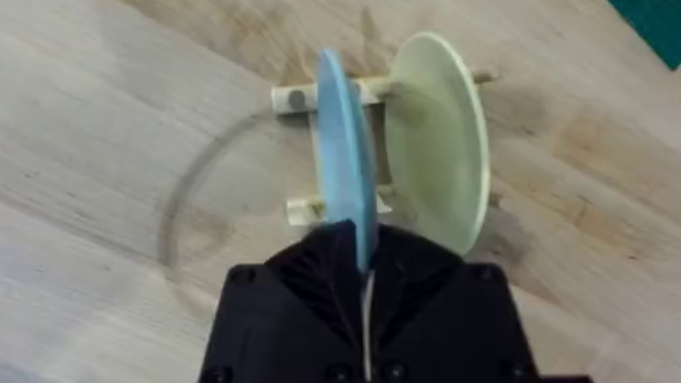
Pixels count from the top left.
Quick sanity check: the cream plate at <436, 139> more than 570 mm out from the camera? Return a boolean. false
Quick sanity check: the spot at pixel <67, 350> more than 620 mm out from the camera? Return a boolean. false
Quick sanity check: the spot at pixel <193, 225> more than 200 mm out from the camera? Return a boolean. true
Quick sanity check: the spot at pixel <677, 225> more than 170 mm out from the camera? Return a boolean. true
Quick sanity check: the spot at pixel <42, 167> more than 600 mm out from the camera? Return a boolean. false
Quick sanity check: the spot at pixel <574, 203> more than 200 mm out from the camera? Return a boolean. true
